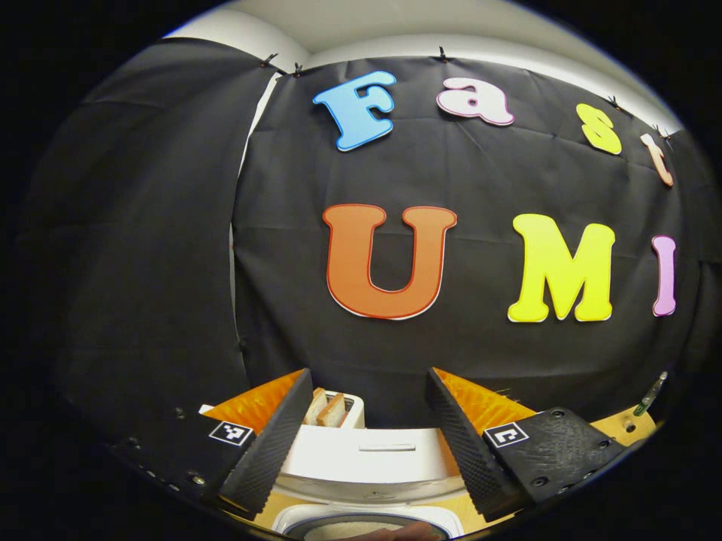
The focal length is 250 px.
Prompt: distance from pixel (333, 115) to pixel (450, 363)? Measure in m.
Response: About 0.789 m

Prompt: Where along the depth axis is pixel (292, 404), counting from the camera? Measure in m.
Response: About 0.108 m

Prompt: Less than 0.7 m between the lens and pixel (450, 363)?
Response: Yes

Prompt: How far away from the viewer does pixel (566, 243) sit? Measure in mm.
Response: About 395 mm

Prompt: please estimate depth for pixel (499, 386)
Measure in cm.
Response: About 44.2 cm

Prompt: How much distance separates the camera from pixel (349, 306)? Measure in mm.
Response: About 534 mm

